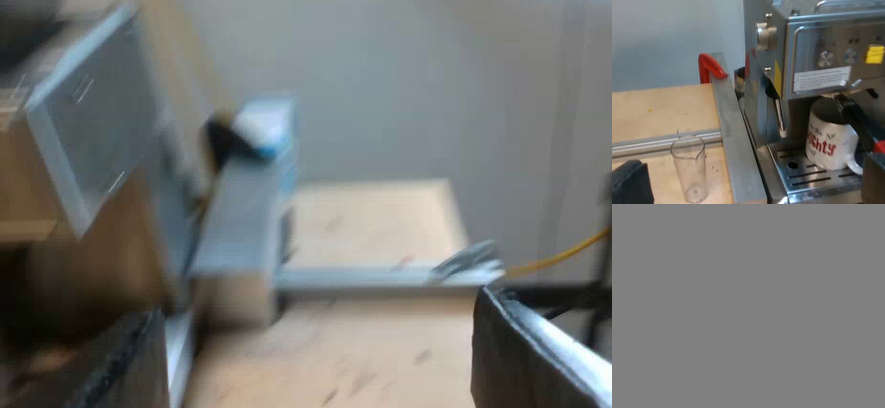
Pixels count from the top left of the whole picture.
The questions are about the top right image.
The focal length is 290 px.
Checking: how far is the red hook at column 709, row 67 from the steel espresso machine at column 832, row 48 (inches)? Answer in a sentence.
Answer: Measured in 3D, the distance from the red hook at column 709, row 67 to the steel espresso machine at column 832, row 48 is 20 in.
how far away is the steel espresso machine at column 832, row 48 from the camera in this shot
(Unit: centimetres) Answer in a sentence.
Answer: Relative to the camera, the steel espresso machine at column 832, row 48 sits at a depth of 32 cm.
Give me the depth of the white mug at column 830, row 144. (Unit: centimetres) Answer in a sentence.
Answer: The z-distance from the camera to the white mug at column 830, row 144 is 44 cm.
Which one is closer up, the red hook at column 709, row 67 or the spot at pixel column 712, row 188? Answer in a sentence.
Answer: Weighing the red hook at column 709, row 67 against the spot at pixel column 712, row 188 for camera distance, the nearer is the spot at pixel column 712, row 188.
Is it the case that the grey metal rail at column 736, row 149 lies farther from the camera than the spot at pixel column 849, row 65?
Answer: yes
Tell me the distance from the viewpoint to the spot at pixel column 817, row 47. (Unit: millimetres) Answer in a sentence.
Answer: The spot at pixel column 817, row 47 has a depth from the camera of 318 mm.
